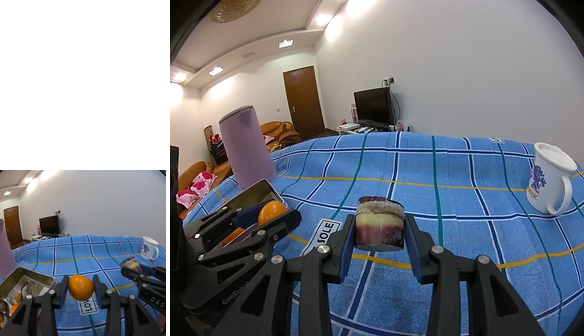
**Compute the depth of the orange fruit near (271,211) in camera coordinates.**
125 millimeters.

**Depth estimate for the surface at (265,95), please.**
2894 millimeters.

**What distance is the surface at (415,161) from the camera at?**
308 millimeters.

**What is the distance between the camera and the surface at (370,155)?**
342 millimeters.

